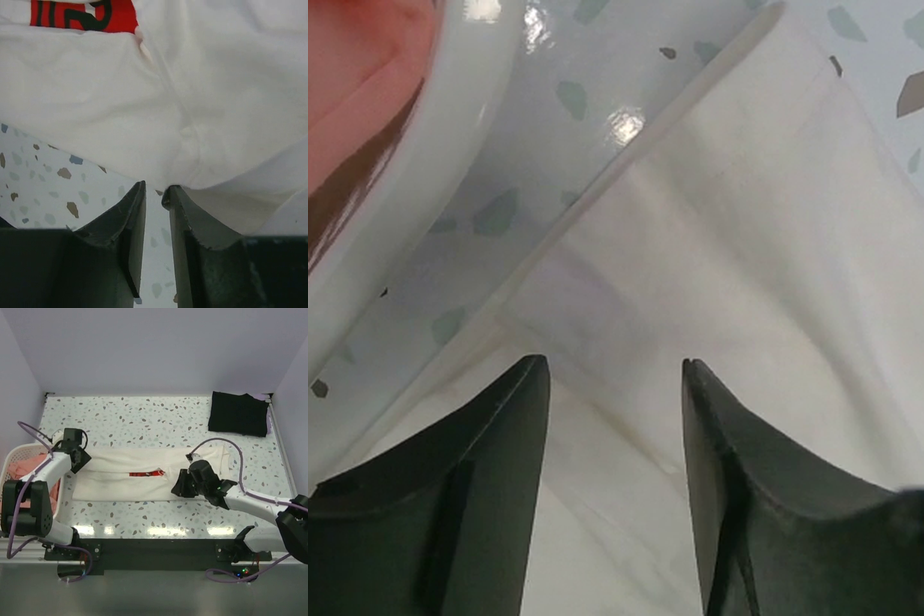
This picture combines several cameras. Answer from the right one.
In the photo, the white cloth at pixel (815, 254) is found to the right of the gripper.
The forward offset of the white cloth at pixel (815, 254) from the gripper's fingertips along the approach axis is 4.9 centimeters.
